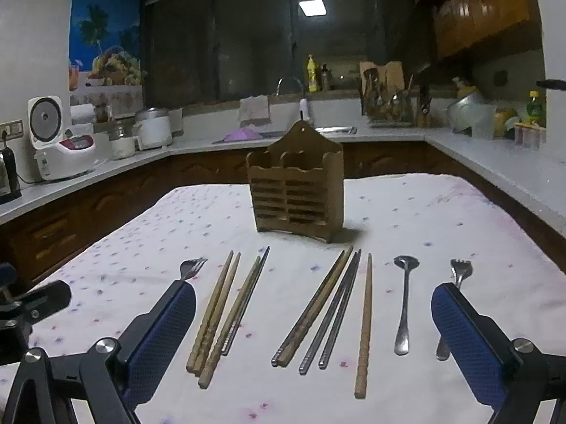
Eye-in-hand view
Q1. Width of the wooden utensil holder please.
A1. Approximately 15.7 cm.

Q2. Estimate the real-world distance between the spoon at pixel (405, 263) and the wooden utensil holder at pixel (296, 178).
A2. Approximately 20.4 cm.

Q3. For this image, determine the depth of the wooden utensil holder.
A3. Approximately 45.1 cm.

